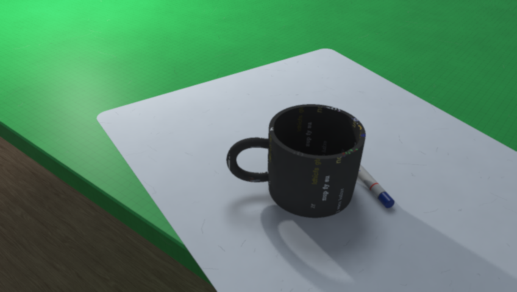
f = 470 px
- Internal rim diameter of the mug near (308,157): 3.2 in
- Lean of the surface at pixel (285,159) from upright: 0°
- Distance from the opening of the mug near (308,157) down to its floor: 2.7 in
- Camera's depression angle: 36°
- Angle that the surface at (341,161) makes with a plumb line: 0°
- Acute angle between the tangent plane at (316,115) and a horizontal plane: 90°
